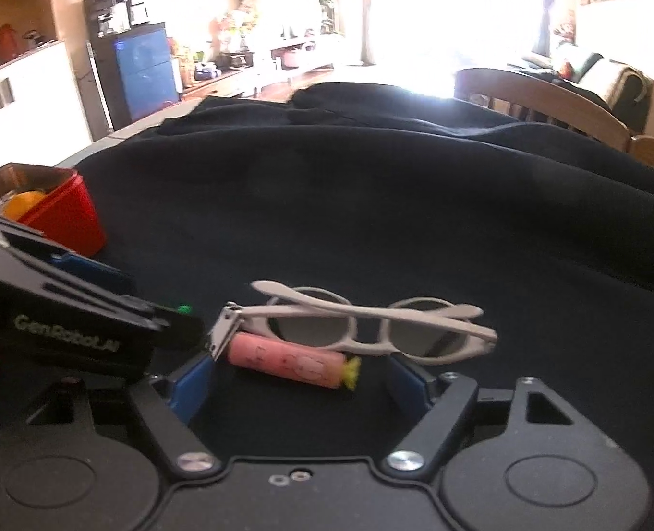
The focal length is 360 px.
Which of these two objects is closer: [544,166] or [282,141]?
[544,166]

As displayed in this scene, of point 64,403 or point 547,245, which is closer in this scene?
point 64,403

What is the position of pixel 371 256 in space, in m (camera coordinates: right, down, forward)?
(0.028, -0.005, 0.225)

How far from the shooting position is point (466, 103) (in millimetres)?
331

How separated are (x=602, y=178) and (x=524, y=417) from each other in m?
0.23

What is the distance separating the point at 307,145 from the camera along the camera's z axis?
26.1 centimetres

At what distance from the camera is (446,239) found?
22.9cm

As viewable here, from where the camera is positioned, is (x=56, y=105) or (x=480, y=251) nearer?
(x=480, y=251)

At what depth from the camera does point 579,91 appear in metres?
1.19

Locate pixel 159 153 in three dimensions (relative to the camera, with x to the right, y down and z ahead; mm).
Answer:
(-156, -107, 299)

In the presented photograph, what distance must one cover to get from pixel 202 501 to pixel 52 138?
213.9 cm

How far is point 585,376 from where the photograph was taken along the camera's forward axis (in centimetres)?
15.1

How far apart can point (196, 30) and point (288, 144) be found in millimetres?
2908

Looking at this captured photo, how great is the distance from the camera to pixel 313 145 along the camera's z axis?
10.21 inches

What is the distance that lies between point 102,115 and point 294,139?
213.4 cm

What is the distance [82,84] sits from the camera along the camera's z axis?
1.61 meters

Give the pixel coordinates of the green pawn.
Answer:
(184, 308)

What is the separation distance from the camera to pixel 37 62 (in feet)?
3.76
